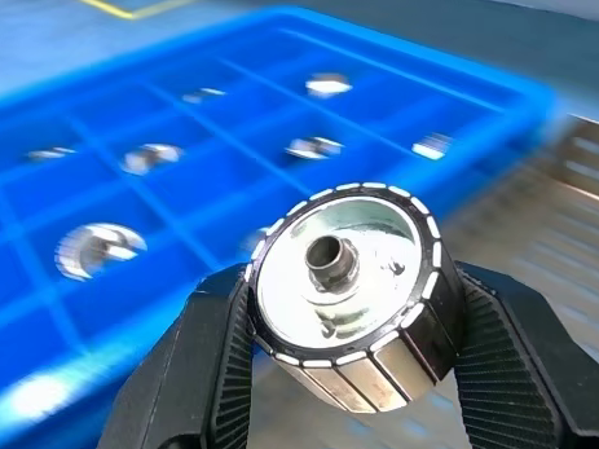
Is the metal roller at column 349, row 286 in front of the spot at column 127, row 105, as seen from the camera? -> Yes
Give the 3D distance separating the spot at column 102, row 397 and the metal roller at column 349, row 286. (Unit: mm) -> 102
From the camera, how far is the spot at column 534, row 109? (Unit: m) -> 0.263
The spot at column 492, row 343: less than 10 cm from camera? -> Yes
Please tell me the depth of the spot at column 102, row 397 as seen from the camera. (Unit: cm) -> 15.0
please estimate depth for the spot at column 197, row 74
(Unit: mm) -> 362
